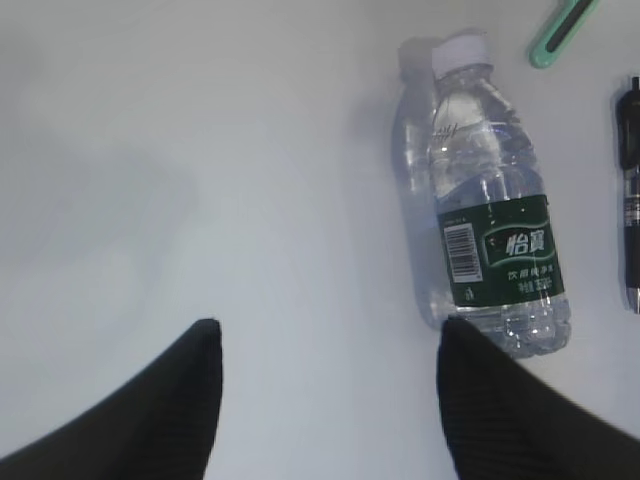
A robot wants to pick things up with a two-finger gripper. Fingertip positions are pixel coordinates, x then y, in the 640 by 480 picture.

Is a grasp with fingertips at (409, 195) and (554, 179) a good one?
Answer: Yes

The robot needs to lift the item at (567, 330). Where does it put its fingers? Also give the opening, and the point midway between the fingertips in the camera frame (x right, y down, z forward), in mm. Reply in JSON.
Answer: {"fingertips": [[418, 203], [550, 185]], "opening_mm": 77, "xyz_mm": [95, -17, 287]}

